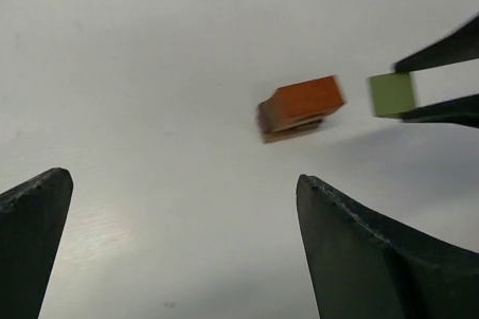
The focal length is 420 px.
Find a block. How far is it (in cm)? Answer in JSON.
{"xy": [392, 90], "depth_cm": 27.9}
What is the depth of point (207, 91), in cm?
44.2
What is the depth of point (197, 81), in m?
0.44
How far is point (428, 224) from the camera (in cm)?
43.5
